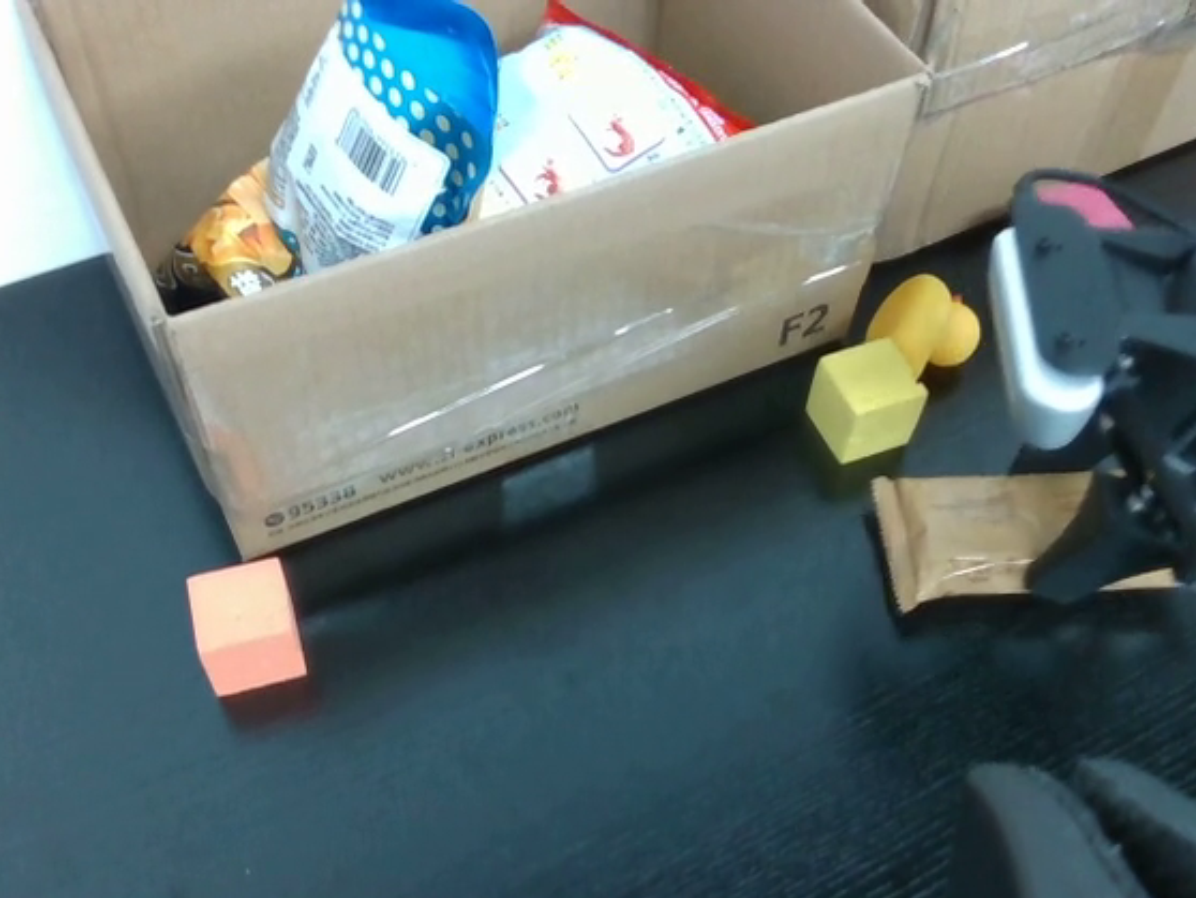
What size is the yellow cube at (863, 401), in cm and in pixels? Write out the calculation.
True size ≈ 5.0 cm
Edge pixels: (820, 430), (913, 369)
Size in pixels = sqrt((913 - 820)^2 + (430 - 369)^2) = 111 px
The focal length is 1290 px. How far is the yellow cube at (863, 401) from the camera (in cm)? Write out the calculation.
Depth = focal length * true size / size in pixels = 1290 * 5.0 / 111 = 58.1 cm
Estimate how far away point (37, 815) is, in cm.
49.7
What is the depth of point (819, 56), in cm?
58.0
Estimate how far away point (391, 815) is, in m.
0.497
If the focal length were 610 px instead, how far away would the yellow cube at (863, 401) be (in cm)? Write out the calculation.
Depth = focal length * true size / size in pixels = 610 * 5.0 / 111 = 27.5 cm
